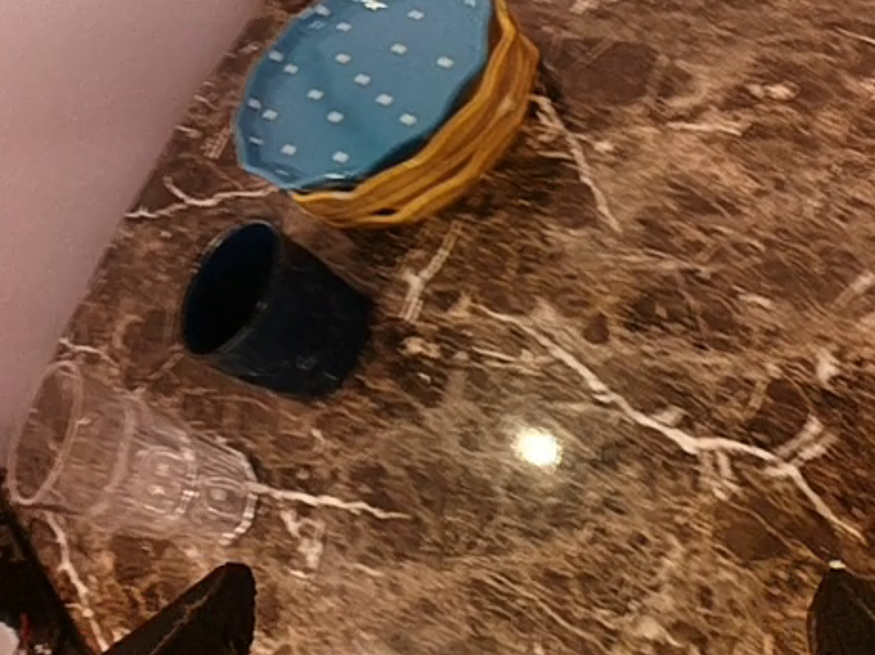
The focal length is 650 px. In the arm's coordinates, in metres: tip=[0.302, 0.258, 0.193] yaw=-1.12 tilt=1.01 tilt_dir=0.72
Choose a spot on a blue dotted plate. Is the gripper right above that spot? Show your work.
Blue dotted plate: pixel (361, 80)
Spot straight below the gripper: (709, 610)
Offset right in the image ≈ -0.179 m
Offset up in the image ≈ 0.322 m
Image right, in the arm's axes = (cos(yaw), sin(yaw)) = (cos(-1.12), sin(-1.12)) = (0.436, -0.900)
Image up, in the arm's axes = (-sin(yaw), cos(yaw)) = (0.900, 0.436)
Move = offset right × image right + offset up × image up = -0.179 × (0.436, -0.900) + 0.322 × (0.900, 0.436) = (0.212, 0.301) m
New position = tip + move = (0.302, 0.258) + (0.212, 0.301) = (0.514, 0.559) m
Distance to move = √(0.212² + 0.301²) = 0.368 m
Lined up (within 0.02 m)? 0.368 ≥ 0.02, so no
